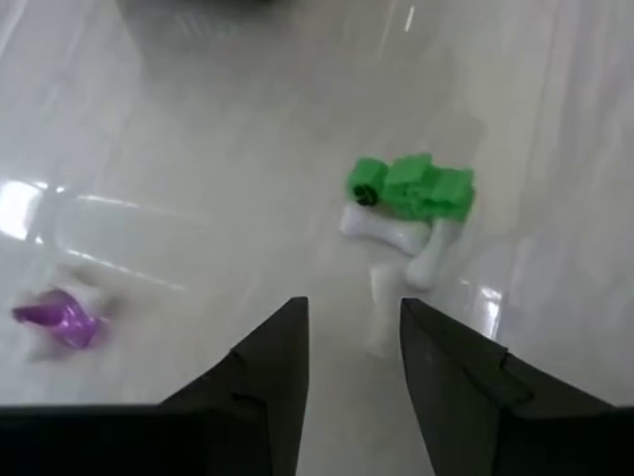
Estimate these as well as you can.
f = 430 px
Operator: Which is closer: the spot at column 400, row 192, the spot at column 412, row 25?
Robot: the spot at column 400, row 192
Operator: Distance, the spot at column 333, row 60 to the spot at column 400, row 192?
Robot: 2.3 inches
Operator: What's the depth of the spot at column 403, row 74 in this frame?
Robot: 5.4 inches
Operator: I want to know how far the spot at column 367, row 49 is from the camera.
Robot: 5.6 inches
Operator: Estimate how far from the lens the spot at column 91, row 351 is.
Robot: 5.2 inches
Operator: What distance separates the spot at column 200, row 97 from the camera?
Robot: 6.0 inches
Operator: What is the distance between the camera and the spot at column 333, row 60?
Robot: 5.7 inches
